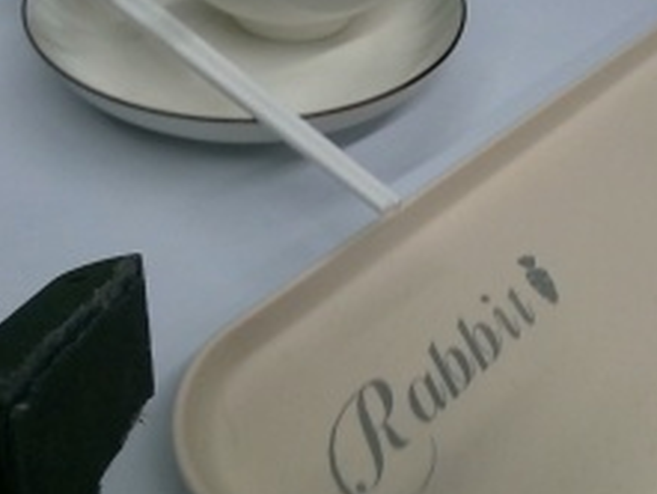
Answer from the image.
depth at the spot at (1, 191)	24.1 cm.
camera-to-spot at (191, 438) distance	17.8 cm.
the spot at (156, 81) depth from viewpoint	27.1 cm.
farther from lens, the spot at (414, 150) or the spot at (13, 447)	The spot at (414, 150).
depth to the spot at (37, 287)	21.6 cm.
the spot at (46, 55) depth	24.7 cm.
